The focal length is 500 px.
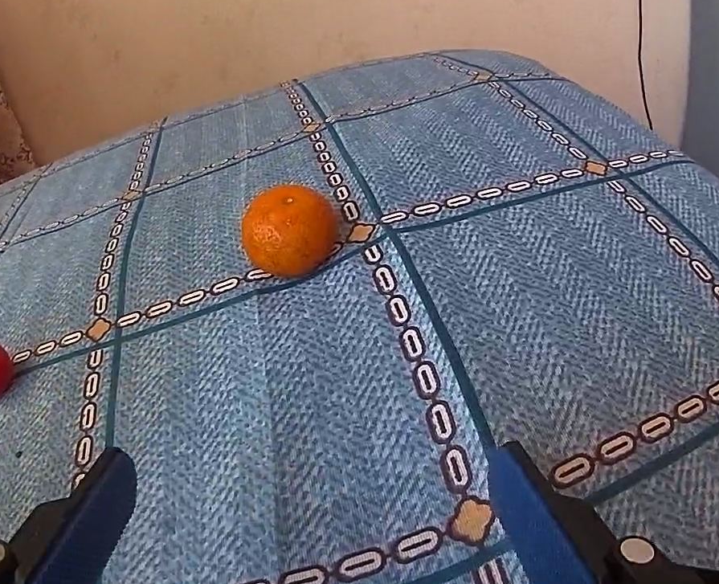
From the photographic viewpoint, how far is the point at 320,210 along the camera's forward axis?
0.19 meters

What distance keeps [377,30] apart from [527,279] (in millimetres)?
931

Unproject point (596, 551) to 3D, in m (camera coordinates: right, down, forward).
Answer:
(0.042, 0.043, 0.069)

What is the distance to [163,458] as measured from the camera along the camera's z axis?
5.92 inches

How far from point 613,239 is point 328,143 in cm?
16.9

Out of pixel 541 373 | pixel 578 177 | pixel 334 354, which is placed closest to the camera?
pixel 541 373

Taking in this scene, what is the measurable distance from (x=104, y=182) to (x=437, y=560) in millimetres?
335

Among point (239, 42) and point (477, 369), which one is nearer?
point (477, 369)

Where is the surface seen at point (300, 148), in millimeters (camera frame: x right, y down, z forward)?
(-34, -87, 290)

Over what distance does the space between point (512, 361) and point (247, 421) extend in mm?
88

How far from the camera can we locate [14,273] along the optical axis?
0.816 ft

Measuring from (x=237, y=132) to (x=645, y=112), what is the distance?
1257mm

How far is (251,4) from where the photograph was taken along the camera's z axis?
854 millimetres

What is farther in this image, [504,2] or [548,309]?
[504,2]

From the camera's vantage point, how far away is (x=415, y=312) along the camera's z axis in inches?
6.83

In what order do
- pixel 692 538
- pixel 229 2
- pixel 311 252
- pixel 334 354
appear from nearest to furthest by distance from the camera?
pixel 692 538, pixel 334 354, pixel 311 252, pixel 229 2

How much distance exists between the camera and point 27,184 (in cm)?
37.4

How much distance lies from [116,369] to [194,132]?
24.2cm

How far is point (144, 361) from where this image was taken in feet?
0.60

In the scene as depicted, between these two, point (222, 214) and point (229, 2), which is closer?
point (222, 214)

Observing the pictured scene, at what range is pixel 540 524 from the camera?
0.08 metres

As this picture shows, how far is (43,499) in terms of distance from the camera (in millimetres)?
140

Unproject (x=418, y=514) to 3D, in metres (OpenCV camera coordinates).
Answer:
(0.017, 0.059, 0.123)
